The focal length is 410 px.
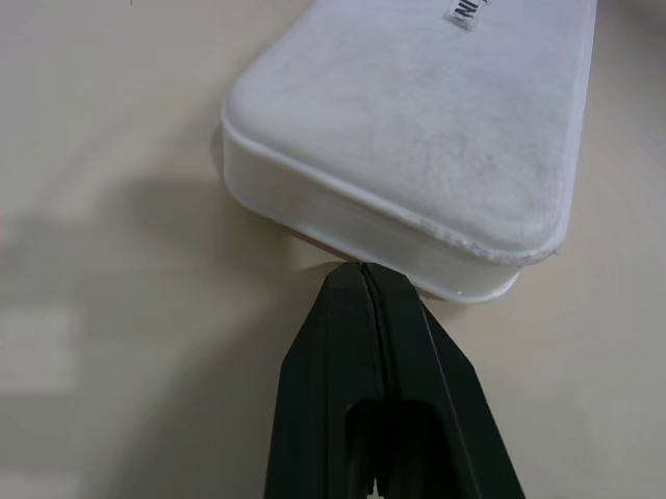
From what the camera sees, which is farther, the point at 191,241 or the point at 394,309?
the point at 191,241

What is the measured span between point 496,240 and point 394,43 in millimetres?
58

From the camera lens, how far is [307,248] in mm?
106

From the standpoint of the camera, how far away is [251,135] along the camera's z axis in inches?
3.32

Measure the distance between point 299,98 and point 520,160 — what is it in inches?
1.95

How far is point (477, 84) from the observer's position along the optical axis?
0.099 meters

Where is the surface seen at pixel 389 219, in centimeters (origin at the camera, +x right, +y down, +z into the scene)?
(1.1, -0.6, 8.3)

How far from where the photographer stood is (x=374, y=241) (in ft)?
0.293

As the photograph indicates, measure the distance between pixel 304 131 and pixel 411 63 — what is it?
1.44 inches

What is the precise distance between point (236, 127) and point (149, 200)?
0.125 feet

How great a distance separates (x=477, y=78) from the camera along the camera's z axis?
0.100 metres

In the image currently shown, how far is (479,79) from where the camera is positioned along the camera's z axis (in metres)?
0.100

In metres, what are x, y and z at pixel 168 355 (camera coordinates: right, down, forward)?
(-0.036, 0.023, 0.089)

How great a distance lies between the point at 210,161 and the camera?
4.53 inches

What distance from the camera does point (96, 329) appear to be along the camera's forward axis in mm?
91

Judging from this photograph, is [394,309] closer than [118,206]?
Yes

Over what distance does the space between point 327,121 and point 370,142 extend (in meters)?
0.010

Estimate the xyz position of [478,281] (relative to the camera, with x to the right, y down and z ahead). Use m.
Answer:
(0.032, 0.007, 0.089)

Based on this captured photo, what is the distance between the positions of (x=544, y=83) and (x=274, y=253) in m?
0.083

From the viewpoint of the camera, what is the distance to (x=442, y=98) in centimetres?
9.5
